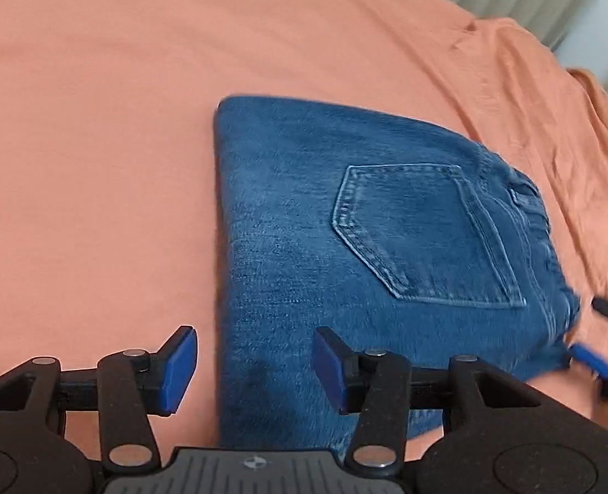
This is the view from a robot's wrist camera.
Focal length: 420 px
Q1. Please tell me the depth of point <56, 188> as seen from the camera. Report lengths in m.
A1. Looks like 0.224 m.

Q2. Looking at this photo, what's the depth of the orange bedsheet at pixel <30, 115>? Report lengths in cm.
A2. Looks like 24.2 cm.

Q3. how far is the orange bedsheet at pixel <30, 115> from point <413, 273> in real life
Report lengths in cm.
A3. It comes to 28.8 cm.

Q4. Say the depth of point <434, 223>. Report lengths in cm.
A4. 29.4 cm.

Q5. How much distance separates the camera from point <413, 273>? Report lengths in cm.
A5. The depth is 26.1 cm.

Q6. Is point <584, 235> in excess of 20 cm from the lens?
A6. yes

